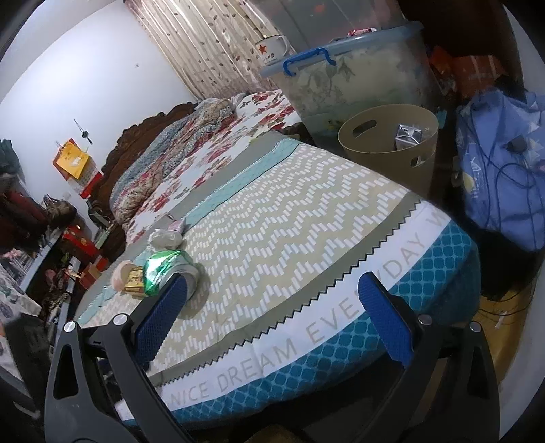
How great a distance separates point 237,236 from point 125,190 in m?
1.769

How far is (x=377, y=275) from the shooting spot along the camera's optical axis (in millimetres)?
172

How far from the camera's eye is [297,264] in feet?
0.749

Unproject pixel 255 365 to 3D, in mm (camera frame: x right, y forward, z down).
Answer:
(-16, 163, 139)

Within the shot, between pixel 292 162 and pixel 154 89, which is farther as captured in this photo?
pixel 154 89

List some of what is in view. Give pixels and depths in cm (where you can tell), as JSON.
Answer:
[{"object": "white mug", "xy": [273, 49], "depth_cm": 47.8}, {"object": "floral quilt", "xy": [211, 160]}, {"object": "single silvery carton", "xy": [407, 136], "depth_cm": 28.5}]

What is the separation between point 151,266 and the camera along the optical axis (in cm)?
28.3

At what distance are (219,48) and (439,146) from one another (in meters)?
1.707

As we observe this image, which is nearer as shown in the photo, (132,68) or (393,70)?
(393,70)

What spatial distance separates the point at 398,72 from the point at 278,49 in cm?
35.7

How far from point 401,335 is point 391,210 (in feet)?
0.580

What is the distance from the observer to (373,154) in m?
0.300

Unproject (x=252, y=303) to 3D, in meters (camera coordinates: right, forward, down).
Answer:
(-0.022, 0.220, 0.094)

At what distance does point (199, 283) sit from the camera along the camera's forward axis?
287mm

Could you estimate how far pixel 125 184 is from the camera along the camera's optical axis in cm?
166.4

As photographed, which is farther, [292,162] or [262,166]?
[262,166]

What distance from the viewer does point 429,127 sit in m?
0.312

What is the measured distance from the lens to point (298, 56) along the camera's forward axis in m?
0.404
